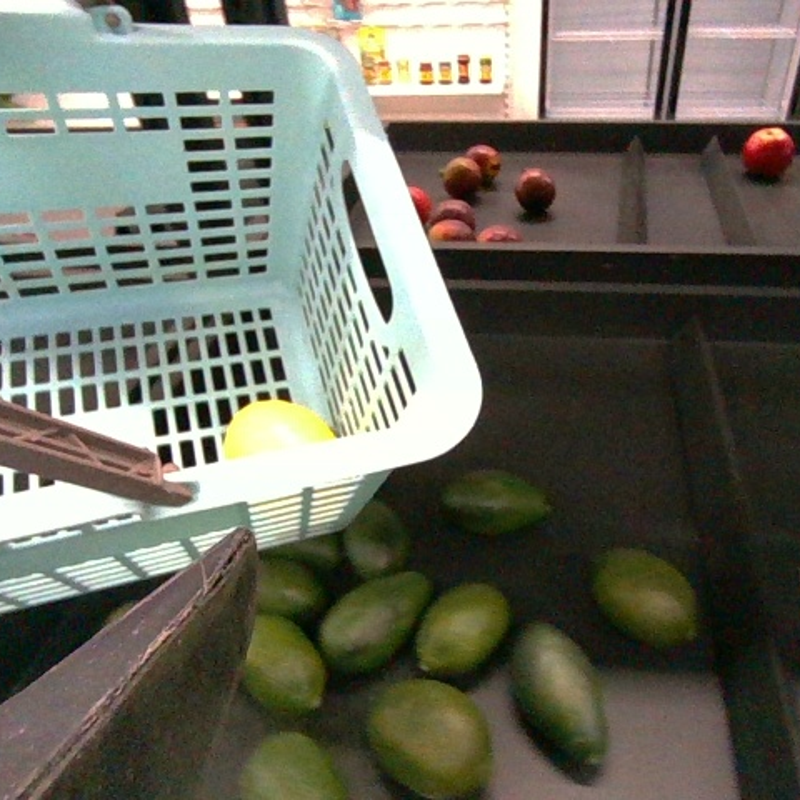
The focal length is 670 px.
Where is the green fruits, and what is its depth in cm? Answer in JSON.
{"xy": [467, 627], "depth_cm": 46.3}
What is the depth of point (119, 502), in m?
0.222
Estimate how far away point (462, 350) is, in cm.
29.6
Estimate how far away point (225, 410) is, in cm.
45.6
